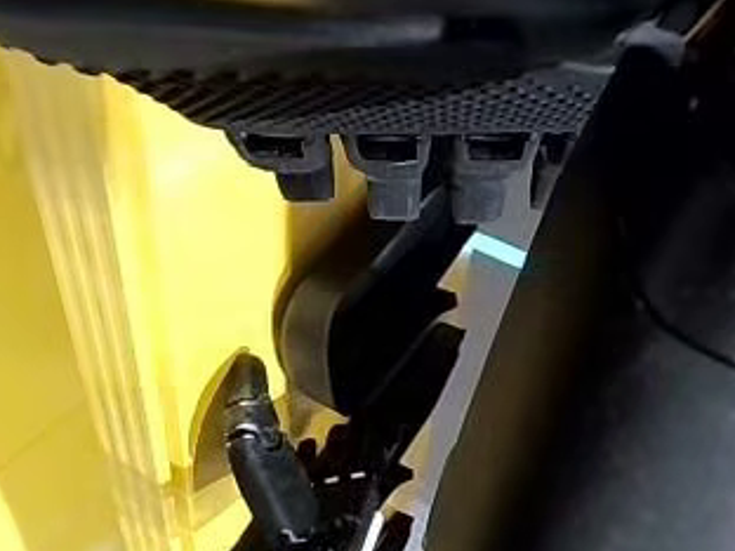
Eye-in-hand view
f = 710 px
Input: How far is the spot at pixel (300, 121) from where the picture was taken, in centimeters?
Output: The camera is 9.9 cm from the spot at pixel (300, 121).
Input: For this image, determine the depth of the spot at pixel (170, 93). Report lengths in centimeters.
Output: Depth: 8.5 cm.
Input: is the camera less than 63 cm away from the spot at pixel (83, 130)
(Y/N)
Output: Y
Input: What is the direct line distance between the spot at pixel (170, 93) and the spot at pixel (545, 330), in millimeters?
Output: About 52 mm apart.
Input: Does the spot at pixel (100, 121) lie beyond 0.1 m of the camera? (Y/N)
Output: Y
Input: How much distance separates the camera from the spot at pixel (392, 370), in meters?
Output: Looks like 0.501 m.
